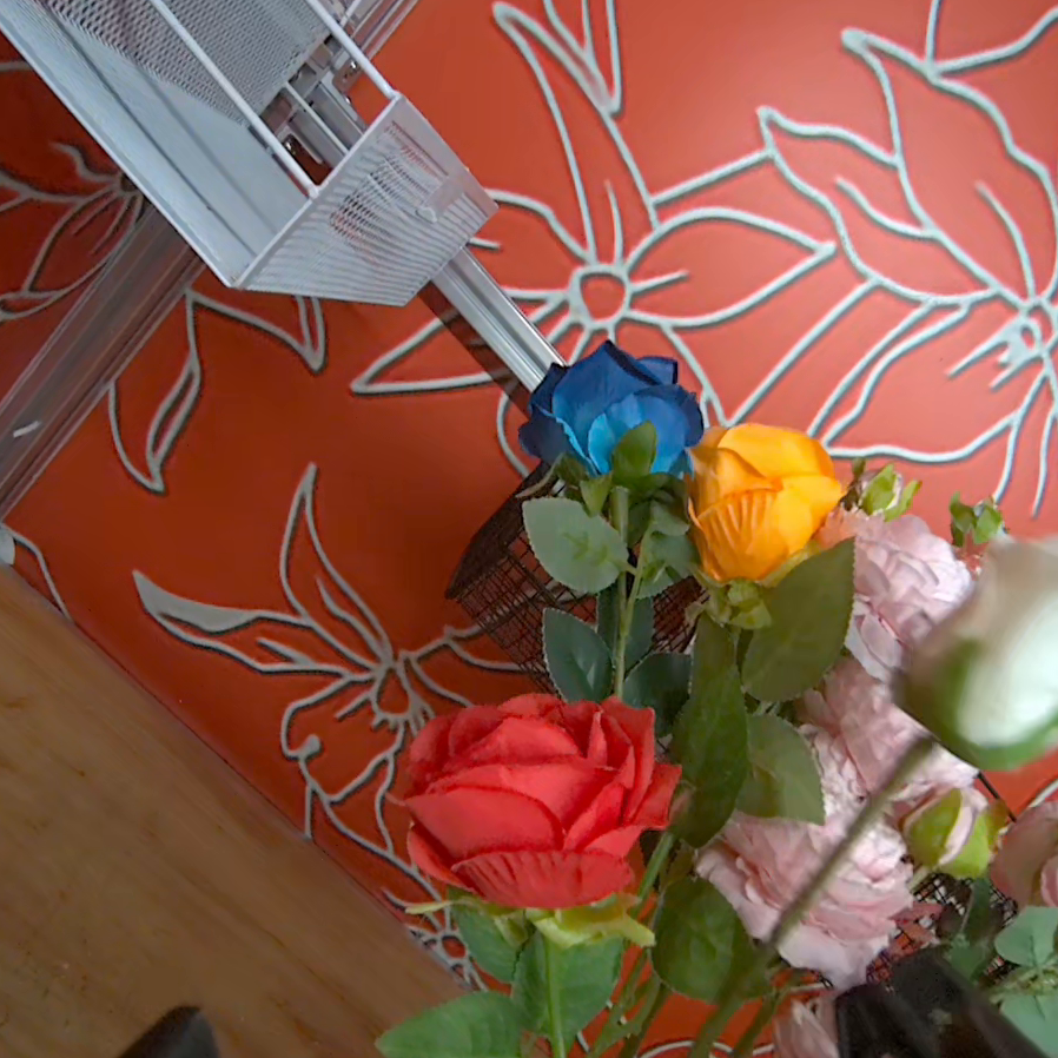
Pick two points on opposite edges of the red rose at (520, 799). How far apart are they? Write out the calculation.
True span ~ 7.4 cm
Edges: (405, 789), (669, 814)
Span in the image = sqrt((669 - 405)**2 + (814 - 789)**2) = 265 px
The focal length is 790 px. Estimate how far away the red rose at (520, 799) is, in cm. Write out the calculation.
Distance = focal length * true span / span in the image = 790 * 7.4 / 265 = 22.1 cm
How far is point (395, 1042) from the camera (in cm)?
22.6
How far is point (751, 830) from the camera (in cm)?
26.7
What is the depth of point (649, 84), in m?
0.525
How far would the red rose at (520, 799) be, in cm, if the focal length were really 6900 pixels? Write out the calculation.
Distance = focal length * true span / span in the image = 6900 * 7.4 / 265 = 192.7 cm
